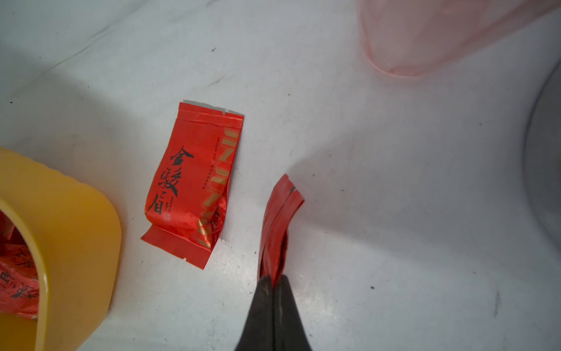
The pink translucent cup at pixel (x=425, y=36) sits 0.108m from the camera.
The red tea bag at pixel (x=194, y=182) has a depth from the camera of 0.138m.
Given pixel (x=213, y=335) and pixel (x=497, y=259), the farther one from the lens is pixel (x=213, y=335).
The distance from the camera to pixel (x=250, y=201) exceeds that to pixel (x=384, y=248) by 0.022m.
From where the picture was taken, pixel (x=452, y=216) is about 0.110m away.
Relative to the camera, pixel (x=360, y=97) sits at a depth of 0.119m.
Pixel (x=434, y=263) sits 0.114m from the camera.
